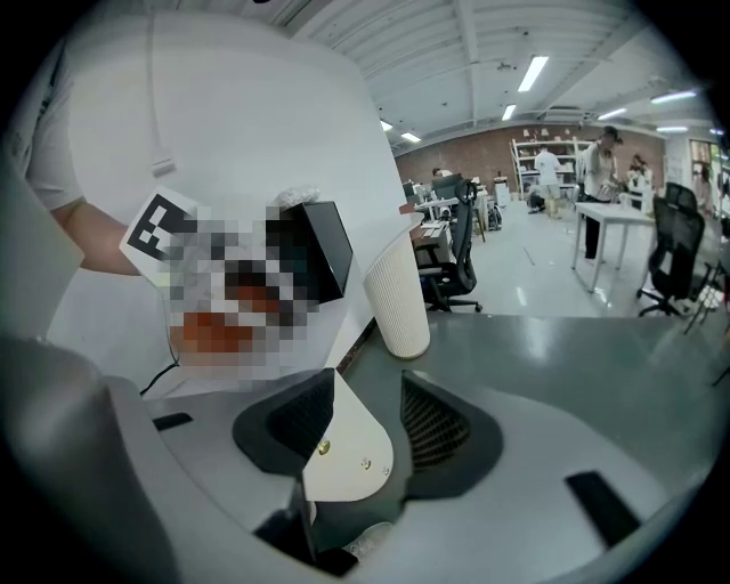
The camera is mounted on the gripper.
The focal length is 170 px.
The spot at (380, 202) is how far from the camera? Answer: 1400mm
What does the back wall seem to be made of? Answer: It looks like it is made of brick.
How far does the camera sit from the ribbed white paper cup at (399, 290)? Answer: 767mm
Could you estimate how far the spot at (337, 261) is from the camera? Answer: 291mm
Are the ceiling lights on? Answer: Yes, they are lit.
Which is the far one, the spot at (497, 251) or the spot at (416, 310)? Answer: The spot at (497, 251)
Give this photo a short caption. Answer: Gripper's view of a busy workshop
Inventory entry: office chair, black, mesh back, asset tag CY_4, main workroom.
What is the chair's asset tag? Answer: CY_4
